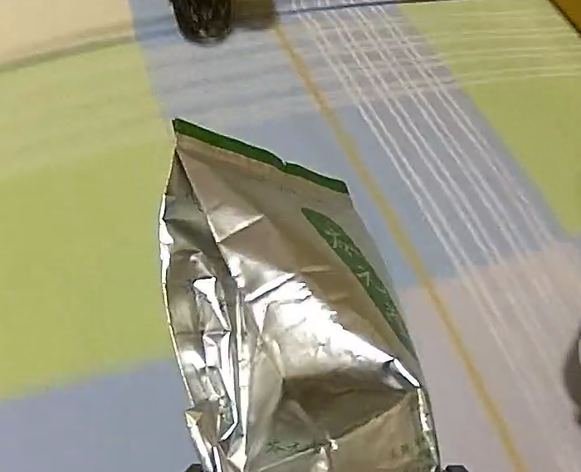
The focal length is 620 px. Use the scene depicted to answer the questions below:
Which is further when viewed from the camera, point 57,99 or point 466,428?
point 57,99

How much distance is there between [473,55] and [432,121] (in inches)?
2.55

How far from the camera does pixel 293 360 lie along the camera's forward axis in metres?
0.120

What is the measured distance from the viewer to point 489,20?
333mm

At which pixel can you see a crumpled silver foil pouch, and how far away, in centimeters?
(293,365), 12.0 centimeters

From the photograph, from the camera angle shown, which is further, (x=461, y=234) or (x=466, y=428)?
(x=461, y=234)

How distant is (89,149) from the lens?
0.798ft

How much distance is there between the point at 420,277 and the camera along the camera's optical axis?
8.82 inches

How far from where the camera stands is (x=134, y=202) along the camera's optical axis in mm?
230

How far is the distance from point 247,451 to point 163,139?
163mm

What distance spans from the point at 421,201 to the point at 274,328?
0.137 metres

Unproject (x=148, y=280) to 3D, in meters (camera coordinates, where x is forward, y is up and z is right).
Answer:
(0.211, -0.015, -0.049)

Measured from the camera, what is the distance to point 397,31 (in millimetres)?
312

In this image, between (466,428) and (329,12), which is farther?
(329,12)

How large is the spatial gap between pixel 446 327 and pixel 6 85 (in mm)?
219

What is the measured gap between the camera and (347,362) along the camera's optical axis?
0.392 feet

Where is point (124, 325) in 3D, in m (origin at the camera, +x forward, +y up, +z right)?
(0.200, -0.029, -0.056)

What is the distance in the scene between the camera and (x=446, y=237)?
236 millimetres
